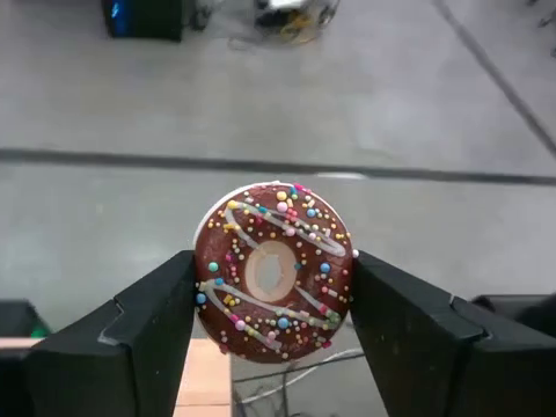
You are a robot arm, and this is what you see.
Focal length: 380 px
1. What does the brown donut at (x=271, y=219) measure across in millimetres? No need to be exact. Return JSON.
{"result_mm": 40}
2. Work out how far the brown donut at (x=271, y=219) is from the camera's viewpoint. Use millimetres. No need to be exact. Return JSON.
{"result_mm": 99}
